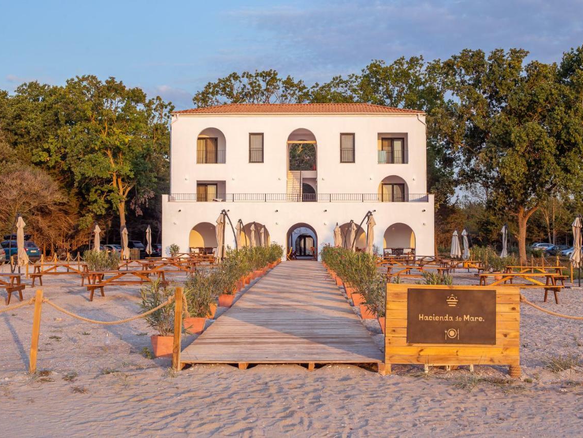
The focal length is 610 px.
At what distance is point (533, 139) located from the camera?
29493 millimetres

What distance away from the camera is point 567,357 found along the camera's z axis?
7.26m

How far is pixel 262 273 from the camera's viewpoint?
19.2 meters

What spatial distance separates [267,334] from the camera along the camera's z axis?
832 cm

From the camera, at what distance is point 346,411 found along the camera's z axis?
5.30 meters

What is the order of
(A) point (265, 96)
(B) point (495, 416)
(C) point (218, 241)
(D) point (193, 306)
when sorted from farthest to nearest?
1. (A) point (265, 96)
2. (C) point (218, 241)
3. (D) point (193, 306)
4. (B) point (495, 416)

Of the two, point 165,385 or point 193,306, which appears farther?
point 193,306

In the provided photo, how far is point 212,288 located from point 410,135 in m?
25.3

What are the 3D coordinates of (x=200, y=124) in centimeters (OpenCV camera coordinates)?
(-525, -550, 3541)

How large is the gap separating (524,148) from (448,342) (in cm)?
2558

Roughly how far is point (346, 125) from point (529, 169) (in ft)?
33.9

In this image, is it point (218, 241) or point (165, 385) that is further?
point (218, 241)

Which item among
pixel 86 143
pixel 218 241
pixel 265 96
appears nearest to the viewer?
pixel 218 241

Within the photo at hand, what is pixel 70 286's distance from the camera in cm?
1680

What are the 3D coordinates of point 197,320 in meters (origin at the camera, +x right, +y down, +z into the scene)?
(-1.34, 1.45, 8.74)

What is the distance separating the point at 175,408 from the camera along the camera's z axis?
213 inches

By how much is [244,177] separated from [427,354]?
2899 centimetres

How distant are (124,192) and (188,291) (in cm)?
3175

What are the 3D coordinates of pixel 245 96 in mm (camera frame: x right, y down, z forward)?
(-3683, -9863, 49313)

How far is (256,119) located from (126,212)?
42.0ft

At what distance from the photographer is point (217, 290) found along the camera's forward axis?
1164cm

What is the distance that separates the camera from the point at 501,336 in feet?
21.1

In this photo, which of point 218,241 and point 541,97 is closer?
point 218,241
